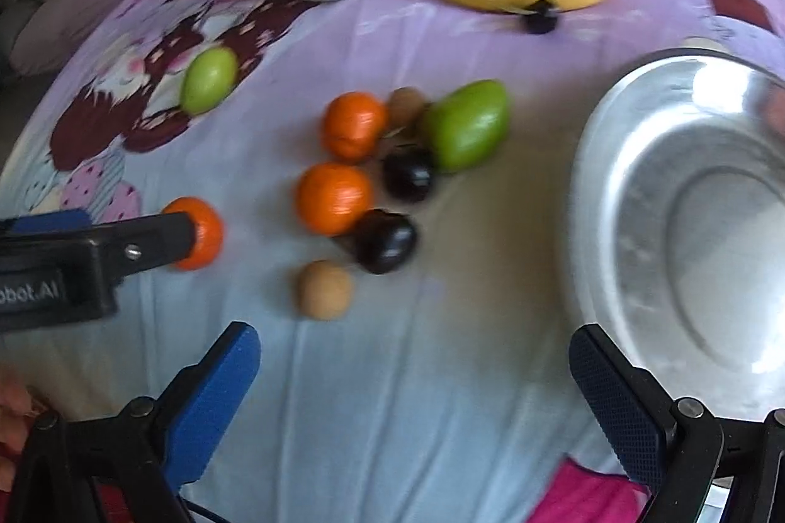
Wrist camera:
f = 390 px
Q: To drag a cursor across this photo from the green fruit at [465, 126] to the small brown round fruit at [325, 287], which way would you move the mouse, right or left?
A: left
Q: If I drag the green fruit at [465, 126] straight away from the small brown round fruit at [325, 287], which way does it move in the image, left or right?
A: right
